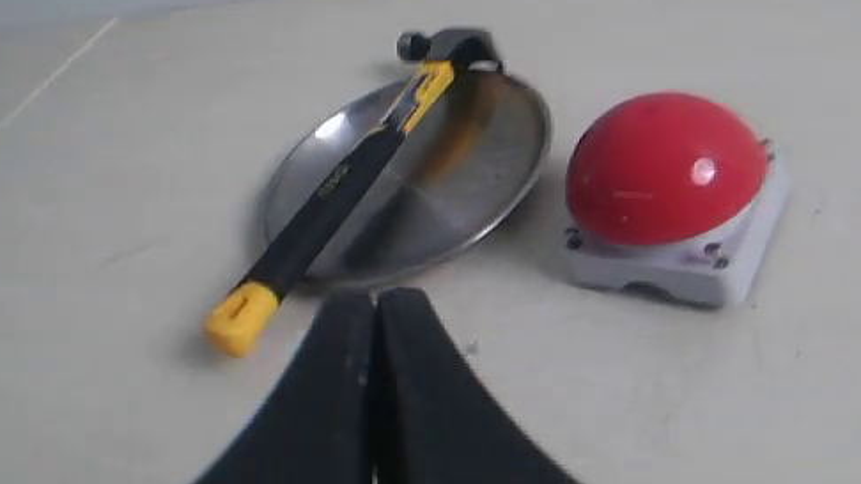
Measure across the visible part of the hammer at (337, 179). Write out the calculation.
Real size ≈ 25.8 cm
Endpoints: (204, 328), (473, 28)
Apparent size = √((473 - 204)² + (328 - 28)²) = 403 px
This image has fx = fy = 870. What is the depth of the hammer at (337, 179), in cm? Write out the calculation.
Depth = focal length × real size / apparent size = 870 × 25.8 / 403 = 55.7 cm
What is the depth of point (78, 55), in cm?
104.6
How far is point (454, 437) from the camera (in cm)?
8.0
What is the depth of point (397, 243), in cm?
52.2
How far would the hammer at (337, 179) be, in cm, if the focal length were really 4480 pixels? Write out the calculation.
Depth = focal length × real size / apparent size = 4480 × 25.8 / 403 = 286.8 cm
